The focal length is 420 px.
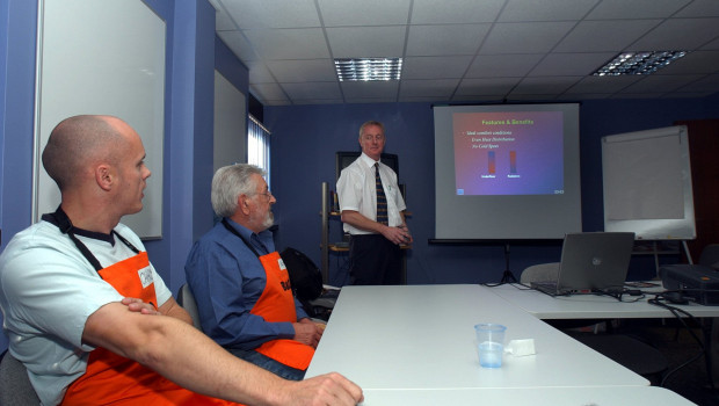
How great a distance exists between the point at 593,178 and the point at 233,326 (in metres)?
5.22

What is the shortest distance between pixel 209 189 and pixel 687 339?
180 inches

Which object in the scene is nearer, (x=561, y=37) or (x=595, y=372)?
(x=595, y=372)

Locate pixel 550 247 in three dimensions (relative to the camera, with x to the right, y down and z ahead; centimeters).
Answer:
(241, 56, 532)

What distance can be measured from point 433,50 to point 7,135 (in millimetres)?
3276

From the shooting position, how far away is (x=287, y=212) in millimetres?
5531

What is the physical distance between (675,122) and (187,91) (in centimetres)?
556

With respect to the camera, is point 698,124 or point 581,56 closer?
point 581,56

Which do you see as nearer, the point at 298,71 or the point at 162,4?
the point at 162,4

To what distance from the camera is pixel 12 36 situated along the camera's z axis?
1.52 meters

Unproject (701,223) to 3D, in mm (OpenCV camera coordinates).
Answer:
(3998, 238, 4934)

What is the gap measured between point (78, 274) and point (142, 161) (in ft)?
1.51

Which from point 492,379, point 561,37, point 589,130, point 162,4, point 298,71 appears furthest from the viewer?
point 589,130

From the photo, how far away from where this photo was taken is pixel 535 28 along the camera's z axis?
346 cm

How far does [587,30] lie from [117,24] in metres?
3.46

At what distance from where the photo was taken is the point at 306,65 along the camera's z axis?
4234 millimetres

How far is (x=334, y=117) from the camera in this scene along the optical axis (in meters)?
5.56

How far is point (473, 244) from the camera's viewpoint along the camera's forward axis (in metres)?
5.04

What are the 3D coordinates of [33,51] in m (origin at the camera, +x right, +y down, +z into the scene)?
(-1.26, -0.58, 1.62)

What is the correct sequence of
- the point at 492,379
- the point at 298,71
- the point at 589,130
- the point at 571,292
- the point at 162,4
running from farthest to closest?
the point at 589,130
the point at 298,71
the point at 162,4
the point at 571,292
the point at 492,379

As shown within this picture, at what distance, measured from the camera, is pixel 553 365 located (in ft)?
3.58

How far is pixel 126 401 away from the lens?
1037mm

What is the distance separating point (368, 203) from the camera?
302cm
